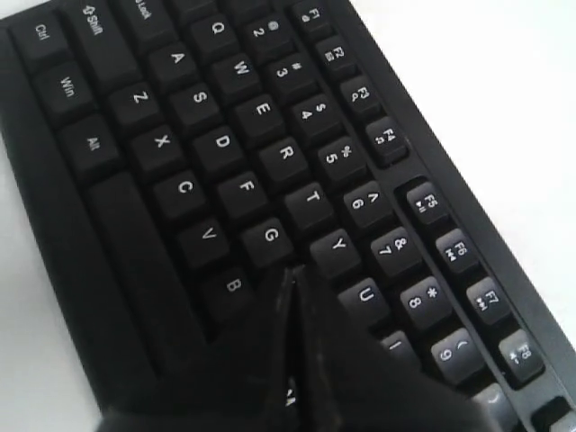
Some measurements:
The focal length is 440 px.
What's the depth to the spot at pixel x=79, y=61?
6.5 inches.

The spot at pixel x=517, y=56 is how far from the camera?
8.1 inches.

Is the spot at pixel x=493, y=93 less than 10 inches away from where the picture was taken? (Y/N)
Y.

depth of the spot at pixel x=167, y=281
5.6 inches.

